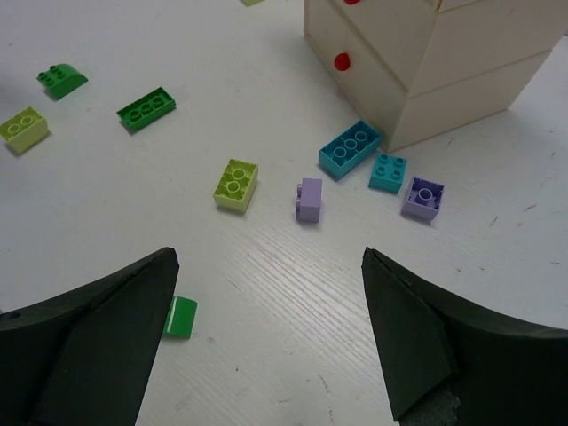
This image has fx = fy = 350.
**Question:** Would the left-right distance between the green brick @ 237,184 and the red knob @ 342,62 start shrinking if the green brick @ 237,184 rolled toward the right of the picture?
**Answer:** yes

**Question:** In a coordinate system for this image where y increases upward, would the red knob get a lower y value than the green brick @ 237,184?
**Answer:** no

**Question:** Would shifting the red knob to the right, in the camera's view, reduce its clearance from the green brick @ 237,184?
**Answer:** no

